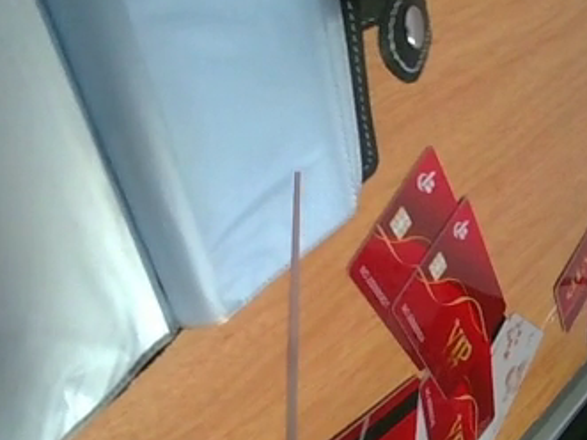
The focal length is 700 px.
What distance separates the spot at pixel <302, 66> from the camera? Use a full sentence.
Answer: From the look of it, the spot at pixel <302, 66> is 16.4 centimeters from the camera.
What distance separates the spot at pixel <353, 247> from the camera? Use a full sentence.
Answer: From the look of it, the spot at pixel <353, 247> is 22.4 centimeters from the camera.
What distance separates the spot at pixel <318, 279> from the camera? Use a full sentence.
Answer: From the look of it, the spot at pixel <318, 279> is 21.4 centimeters from the camera.
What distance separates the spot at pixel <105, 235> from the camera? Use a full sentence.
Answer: From the look of it, the spot at pixel <105, 235> is 13.8 centimeters from the camera.
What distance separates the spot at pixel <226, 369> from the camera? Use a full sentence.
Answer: From the look of it, the spot at pixel <226, 369> is 19.5 centimeters from the camera.
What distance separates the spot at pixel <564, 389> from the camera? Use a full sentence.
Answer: From the look of it, the spot at pixel <564, 389> is 44.4 centimeters from the camera.
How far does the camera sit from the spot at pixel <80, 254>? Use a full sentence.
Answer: The spot at pixel <80, 254> lies at roughly 13.4 centimeters from the camera.
